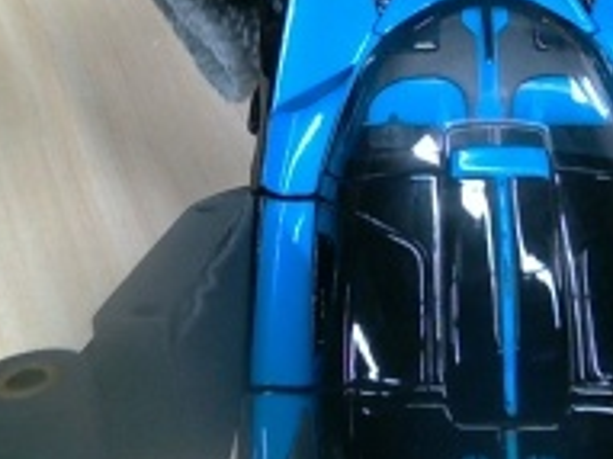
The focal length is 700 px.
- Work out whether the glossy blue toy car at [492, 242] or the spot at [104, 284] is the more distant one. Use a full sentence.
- In this photo, of the glossy blue toy car at [492, 242] and the spot at [104, 284], the more distant one is the spot at [104, 284].
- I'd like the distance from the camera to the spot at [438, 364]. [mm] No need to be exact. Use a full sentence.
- The distance between the lens and the spot at [438, 364] is 78 mm.
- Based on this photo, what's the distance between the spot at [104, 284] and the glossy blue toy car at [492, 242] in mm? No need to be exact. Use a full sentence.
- The direct distance between the spot at [104, 284] and the glossy blue toy car at [492, 242] works out to 145 mm.
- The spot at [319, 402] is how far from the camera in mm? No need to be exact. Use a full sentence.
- The camera depth at the spot at [319, 402] is 80 mm.
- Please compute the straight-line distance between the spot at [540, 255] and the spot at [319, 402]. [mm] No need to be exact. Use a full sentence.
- The distance from the spot at [540, 255] to the spot at [319, 402] is 30 mm.
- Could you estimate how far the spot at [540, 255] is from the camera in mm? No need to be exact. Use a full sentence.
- The camera sees the spot at [540, 255] at a depth of 76 mm.
